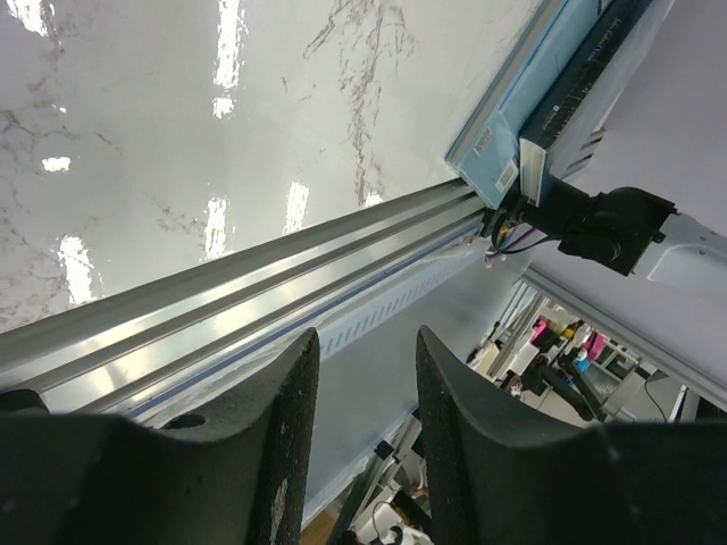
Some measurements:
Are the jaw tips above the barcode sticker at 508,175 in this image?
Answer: no
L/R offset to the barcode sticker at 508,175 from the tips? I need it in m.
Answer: 0.133m to the right
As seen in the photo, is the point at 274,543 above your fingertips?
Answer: no
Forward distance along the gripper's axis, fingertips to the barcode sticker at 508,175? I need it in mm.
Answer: ~262mm
